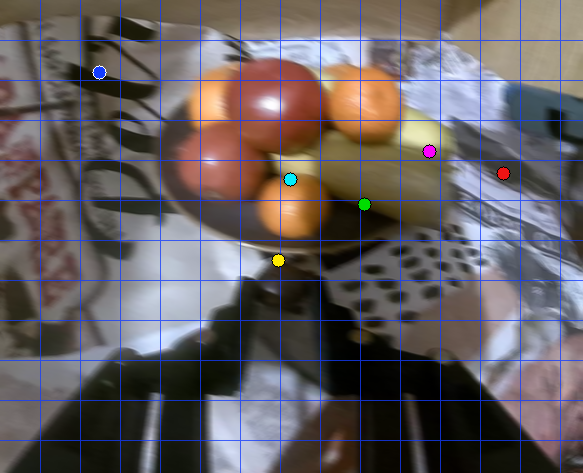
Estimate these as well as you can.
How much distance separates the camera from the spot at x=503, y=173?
~20 cm
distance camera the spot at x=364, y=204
~13 cm
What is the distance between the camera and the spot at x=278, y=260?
~15 cm
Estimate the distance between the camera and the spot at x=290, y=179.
~13 cm
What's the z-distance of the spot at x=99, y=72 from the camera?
~13 cm
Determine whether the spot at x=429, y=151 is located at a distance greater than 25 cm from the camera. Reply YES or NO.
NO
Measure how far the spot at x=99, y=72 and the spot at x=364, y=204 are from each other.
~20 cm
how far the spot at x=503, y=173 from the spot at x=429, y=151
~14 cm
